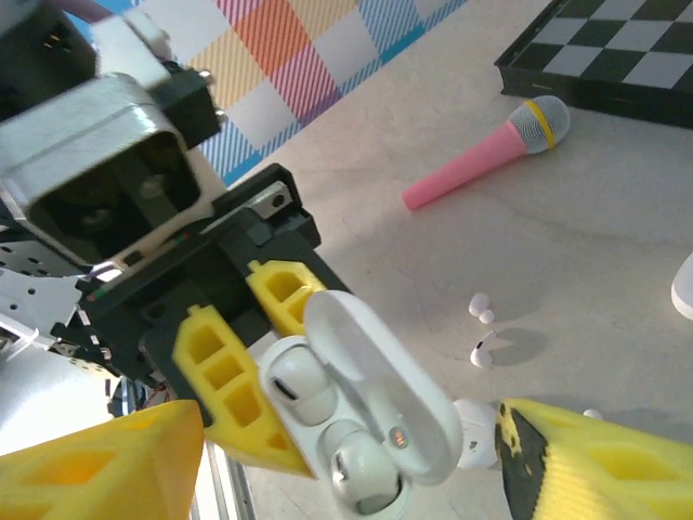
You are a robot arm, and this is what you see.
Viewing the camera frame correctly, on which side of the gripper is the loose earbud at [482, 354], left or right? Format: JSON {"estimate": "right"}
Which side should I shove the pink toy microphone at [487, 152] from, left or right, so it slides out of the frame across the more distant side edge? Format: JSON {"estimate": "right"}
